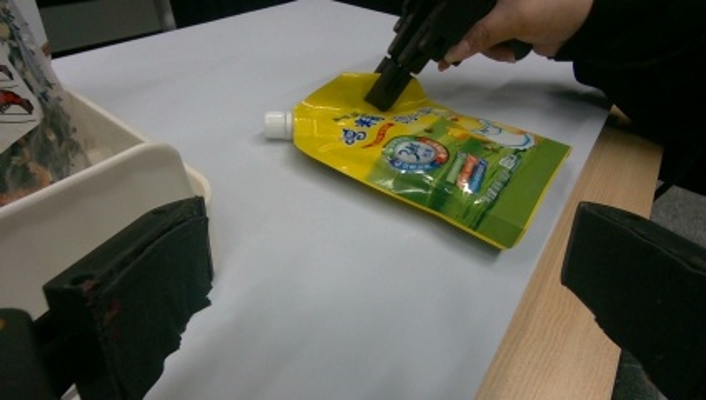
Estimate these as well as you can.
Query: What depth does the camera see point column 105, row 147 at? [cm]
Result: 22.1 cm.
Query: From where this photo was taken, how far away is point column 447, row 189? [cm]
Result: 21.0 cm.
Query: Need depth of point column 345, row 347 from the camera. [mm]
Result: 162 mm.
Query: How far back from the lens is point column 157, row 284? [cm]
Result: 6.6 cm.
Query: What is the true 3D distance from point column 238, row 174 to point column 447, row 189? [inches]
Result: 5.5 in.
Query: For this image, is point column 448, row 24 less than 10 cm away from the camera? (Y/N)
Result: N.
